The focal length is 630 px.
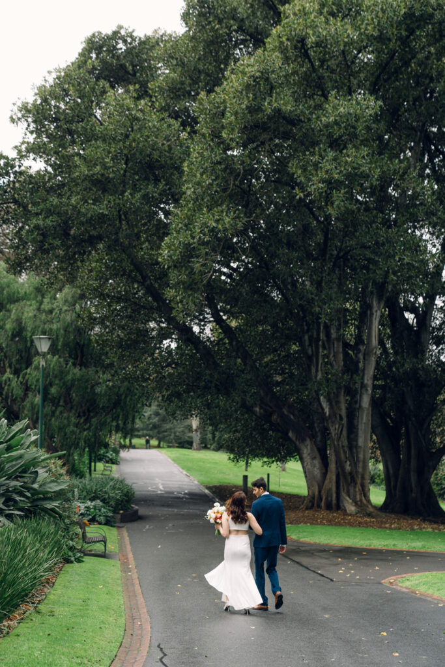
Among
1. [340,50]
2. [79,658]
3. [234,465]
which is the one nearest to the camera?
[79,658]

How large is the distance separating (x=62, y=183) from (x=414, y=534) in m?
15.9

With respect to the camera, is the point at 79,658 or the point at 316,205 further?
the point at 316,205

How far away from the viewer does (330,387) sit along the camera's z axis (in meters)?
19.6

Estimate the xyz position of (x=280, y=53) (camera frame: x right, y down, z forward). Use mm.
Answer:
(1561, -7532, 17047)

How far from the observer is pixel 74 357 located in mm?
24734

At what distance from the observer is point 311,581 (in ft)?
37.8

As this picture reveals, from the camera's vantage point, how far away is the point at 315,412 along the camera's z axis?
2238 centimetres

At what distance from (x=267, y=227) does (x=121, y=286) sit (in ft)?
19.1

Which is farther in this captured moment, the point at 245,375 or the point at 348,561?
the point at 245,375

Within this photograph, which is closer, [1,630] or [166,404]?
[1,630]

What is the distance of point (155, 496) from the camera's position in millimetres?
29281

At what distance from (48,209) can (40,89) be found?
449cm

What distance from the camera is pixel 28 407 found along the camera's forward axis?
23172mm

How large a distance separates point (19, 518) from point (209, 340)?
13.9 m

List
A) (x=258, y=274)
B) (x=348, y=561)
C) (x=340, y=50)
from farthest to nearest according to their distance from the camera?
(x=258, y=274)
(x=340, y=50)
(x=348, y=561)

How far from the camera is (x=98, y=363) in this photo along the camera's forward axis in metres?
25.0

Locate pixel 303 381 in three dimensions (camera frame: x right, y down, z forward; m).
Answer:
(2.80, 1.66, 21.94)

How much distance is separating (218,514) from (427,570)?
223 inches

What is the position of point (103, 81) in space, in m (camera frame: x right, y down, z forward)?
(-4.06, -8.59, 21.55)

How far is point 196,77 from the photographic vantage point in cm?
2169

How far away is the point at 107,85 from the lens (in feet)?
69.6

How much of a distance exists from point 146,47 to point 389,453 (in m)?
17.7
